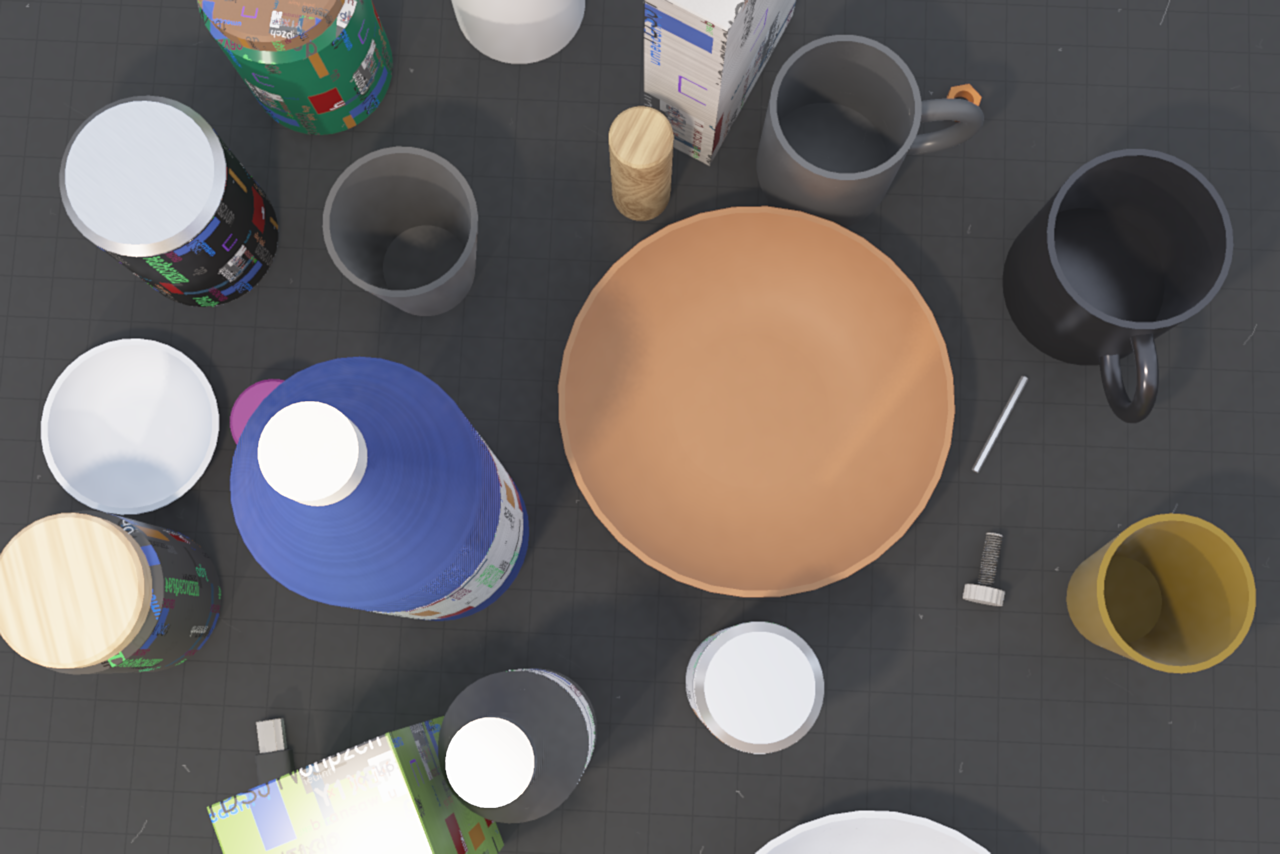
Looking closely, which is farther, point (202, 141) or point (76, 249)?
point (76, 249)

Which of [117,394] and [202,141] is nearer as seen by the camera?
[202,141]

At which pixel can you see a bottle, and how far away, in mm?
(517, 743), 535 mm

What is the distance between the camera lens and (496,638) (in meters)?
0.769

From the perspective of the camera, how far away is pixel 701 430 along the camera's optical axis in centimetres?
78.0

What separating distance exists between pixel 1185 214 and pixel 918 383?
14.8cm

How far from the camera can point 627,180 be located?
0.735 m

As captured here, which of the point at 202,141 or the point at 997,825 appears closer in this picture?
the point at 202,141

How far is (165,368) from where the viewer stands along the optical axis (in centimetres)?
77.7

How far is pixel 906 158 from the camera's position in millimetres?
804

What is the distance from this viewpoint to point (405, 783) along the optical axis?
1.856ft

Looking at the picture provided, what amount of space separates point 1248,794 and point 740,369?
0.322 meters

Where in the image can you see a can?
[755, 686]

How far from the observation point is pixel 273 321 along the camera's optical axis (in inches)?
31.19

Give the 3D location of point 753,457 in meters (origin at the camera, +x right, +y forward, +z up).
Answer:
(0.057, 0.778, -0.015)

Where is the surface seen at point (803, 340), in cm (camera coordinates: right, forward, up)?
(8.2, 78.6, 4.4)

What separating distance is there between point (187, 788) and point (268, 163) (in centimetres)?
31.6

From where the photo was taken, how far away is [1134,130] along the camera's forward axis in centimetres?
80.6

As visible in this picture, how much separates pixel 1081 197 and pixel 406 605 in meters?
0.404
